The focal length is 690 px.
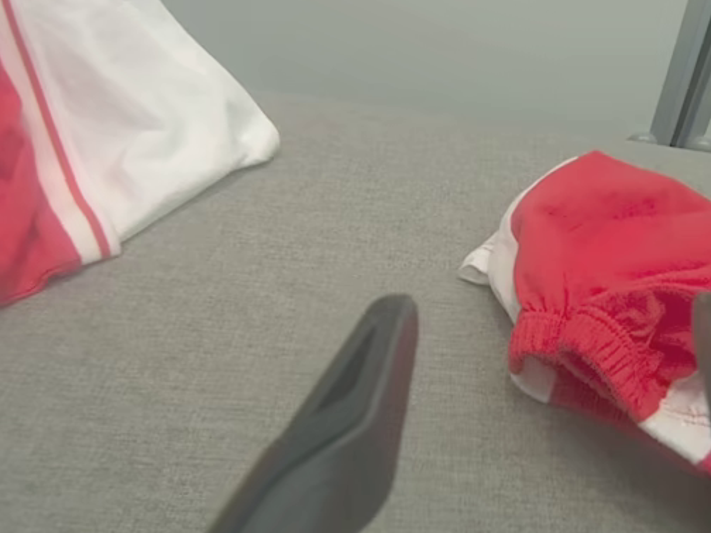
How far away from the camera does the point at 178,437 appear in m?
0.24

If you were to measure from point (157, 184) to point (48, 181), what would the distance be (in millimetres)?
39

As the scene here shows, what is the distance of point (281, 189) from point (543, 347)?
173 millimetres

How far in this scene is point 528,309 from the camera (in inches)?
9.31

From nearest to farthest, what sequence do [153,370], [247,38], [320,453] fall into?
[320,453]
[153,370]
[247,38]

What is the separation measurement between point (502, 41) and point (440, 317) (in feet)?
1.66

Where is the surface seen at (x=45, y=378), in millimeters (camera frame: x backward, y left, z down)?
(-260, 96, 35)

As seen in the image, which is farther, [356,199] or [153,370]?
[356,199]

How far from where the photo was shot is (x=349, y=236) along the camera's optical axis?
1.054 ft

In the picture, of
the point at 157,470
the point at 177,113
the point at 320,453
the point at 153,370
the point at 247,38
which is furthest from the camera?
the point at 247,38

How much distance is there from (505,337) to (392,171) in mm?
135

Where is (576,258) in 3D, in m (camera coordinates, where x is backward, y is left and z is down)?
(-0.261, -0.082, -0.003)

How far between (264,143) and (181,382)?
0.15m

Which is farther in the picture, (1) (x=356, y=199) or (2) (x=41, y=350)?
(1) (x=356, y=199)

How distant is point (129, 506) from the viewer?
0.732 ft

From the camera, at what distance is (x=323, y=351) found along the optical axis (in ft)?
0.87

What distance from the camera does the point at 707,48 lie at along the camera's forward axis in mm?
670

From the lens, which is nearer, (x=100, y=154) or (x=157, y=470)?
(x=157, y=470)

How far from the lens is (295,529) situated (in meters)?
0.07

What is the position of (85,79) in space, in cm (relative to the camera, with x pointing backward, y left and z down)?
(-34.1, 11.5, -8.3)

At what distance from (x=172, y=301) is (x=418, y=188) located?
0.427 feet

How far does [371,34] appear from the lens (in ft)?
2.36

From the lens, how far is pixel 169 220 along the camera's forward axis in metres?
0.33
